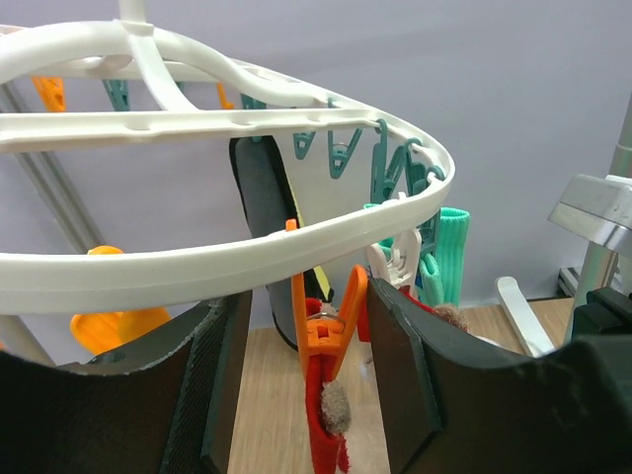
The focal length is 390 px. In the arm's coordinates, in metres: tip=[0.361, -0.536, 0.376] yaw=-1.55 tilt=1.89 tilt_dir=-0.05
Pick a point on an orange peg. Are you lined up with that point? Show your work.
Orange peg: at (326, 320)
Spot straight below the gripper: (308, 286)
Error right in the image ≈ 0.004 m
Error up in the image ≈ 0.000 m
Image right, in the arm's axes = (cos(yaw), sin(yaw)) = (cos(-1.55), sin(-1.55)) = (0.021, -1.000)
Image up, in the arm's axes = (-sin(yaw), cos(yaw)) = (1.000, 0.021)
Move = error right × image right + error up × image up = 0.004 × (0.021, -1.000) + 0.000 × (1.000, 0.021) = (0.000, -0.004) m
New position = tip + move = (0.361, -0.536) + (0.000, -0.004) = (0.361, -0.540) m
Distance to move = √(0.000² + (-0.004)²) = 0.004 m
Lined up (within 0.02 m)? 0.004 < 0.02, so yes
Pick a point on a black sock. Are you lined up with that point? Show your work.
Black sock: at (262, 207)
Spot straight below the gripper: (308, 286)
Error right in the image ≈ -0.081 m
Error up in the image ≈ 0.295 m
Image right, in the arm's axes = (cos(yaw), sin(yaw)) = (cos(-1.55), sin(-1.55)) = (0.021, -1.000)
Image up, in the arm's axes = (-sin(yaw), cos(yaw)) = (1.000, 0.021)
Move = error right × image right + error up × image up = -0.081 × (0.021, -1.000) + 0.295 × (1.000, 0.021) = (0.293, 0.087) m
New position = tip + move = (0.361, -0.536) + (0.293, 0.087) = (0.654, -0.449) m
Distance to move = √(0.293² + 0.087²) = 0.306 m
Lined up (within 0.02 m)? 0.306 ≥ 0.02, so no
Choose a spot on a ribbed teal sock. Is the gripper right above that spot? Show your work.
Ribbed teal sock: at (449, 248)
Spot straight below the gripper: (308, 286)
Error right in the image ≈ 0.094 m
Error up in the image ≈ 0.145 m
Image right, in the arm's axes = (cos(yaw), sin(yaw)) = (cos(-1.55), sin(-1.55)) = (0.021, -1.000)
Image up, in the arm's axes = (-sin(yaw), cos(yaw)) = (1.000, 0.021)
Move = error right × image right + error up × image up = 0.094 × (0.021, -1.000) + 0.145 × (1.000, 0.021) = (0.147, -0.091) m
New position = tip + move = (0.361, -0.536) + (0.147, -0.091) = (0.508, -0.627) m
Distance to move = √(0.147² + (-0.091)²) = 0.173 m
Lined up (within 0.02 m)? 0.173 ≥ 0.02, so no
